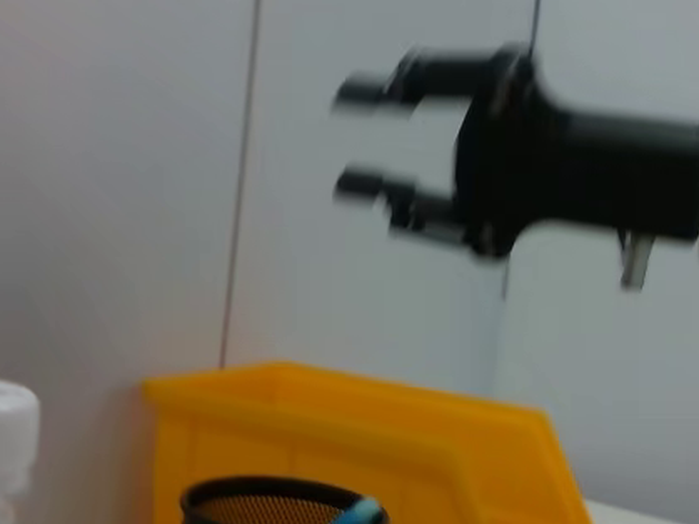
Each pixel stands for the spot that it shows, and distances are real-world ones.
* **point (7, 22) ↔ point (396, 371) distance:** 44.7 centimeters.
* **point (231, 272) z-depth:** 62.0 centimeters.
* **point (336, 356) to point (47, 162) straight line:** 30.3 centimeters.
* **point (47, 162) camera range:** 48.7 centimeters.
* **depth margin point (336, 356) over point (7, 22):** 27.4 centimeters.
